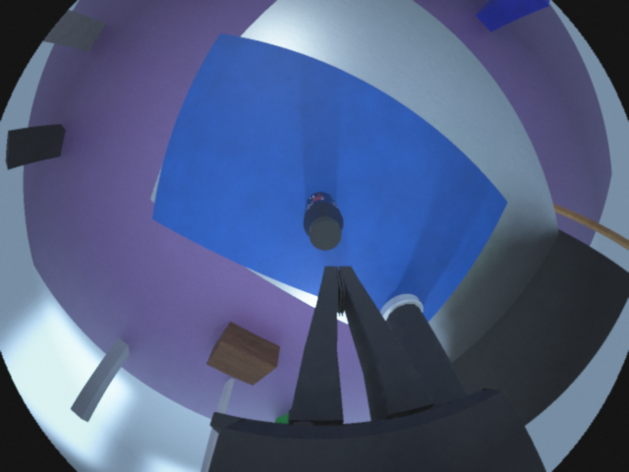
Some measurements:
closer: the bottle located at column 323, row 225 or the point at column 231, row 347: The bottle located at column 323, row 225.
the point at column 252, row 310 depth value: 137.1 centimeters.
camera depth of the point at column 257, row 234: 31.6 centimeters.
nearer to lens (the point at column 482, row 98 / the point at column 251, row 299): The point at column 482, row 98.
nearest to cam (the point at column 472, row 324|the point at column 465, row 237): The point at column 465, row 237.
